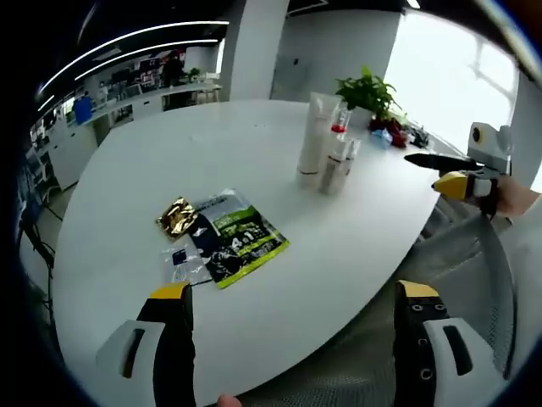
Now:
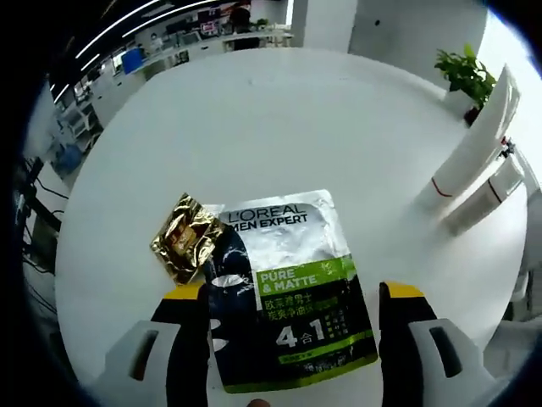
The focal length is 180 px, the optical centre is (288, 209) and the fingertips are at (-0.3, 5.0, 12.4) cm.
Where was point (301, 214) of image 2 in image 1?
[227, 197]
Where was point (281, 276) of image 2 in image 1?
[224, 219]
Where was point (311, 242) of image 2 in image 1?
[233, 205]
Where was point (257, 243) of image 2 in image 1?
[210, 212]
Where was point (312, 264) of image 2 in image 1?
[236, 212]
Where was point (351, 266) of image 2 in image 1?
[253, 209]
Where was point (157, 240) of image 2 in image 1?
[160, 218]
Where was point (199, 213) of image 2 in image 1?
[187, 206]
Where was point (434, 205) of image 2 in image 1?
[307, 182]
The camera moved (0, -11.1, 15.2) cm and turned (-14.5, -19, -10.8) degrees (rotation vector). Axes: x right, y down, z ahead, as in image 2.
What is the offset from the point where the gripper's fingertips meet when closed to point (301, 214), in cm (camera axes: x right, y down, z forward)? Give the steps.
Match in image 1: (227, 197)
Lens distortion: small
With the camera's turn undone = (227, 197) rotated by (14.5, 19, 10.8) degrees = (295, 145)
Disparity in y = 145 - 214 = -69 px
Pixels from centre = 145 - 209 = -64 px
Depth = (focal length * move down - pixels from centre * move ahead) / disparity = (180 * (-11.1) - (-64) * 15.2) / (-69) = (-1998 - (-972.8)) / (-69) = -1025.2 / (-69) = 14.9 cm
Right of the camera = (x - centre x) * depth / focal length = (301 - 288) * 14.9 / 180 = 1.1 cm
Down from the camera = (y - centre y) * depth / focal length = (214 - 209) * 14.9 / 180 = 0.4 cm
Offset = (right, down, depth) - fingertips = (1.1, 0.4, 14.9) - (-0.3, 5.0, 12.4) = (1.4, -4.6, 2.5) cm
Between the fingers? no
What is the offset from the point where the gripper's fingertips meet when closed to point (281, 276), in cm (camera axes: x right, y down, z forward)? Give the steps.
Match in image 1: (224, 219)
Lens distortion: small
With the camera's turn undone = (224, 219) rotated by (14.5, 19, 10.8) degrees = (289, 167)
Disparity in y = 167 - 276 = -109 px
Pixels from centre = 167 - 209 = -42 px
Depth = (focal length * move down - pixels from centre * move ahead) / disparity = (180 * (-11.1) - (-42) * 15.2) / (-109) = (-1998 - (-638.4)) / (-109) = -1359.6 / (-109) = 12.5 cm
Right of the camera ~ -0.5 cm
Down from the camera ~ 4.9 cm
Offset = (right, down, depth) - fingertips = (-0.5, 4.9, 12.5) - (-0.3, 5.0, 12.4) = (-0.2, -0.1, 0.1) cm
Between the fingers? yes
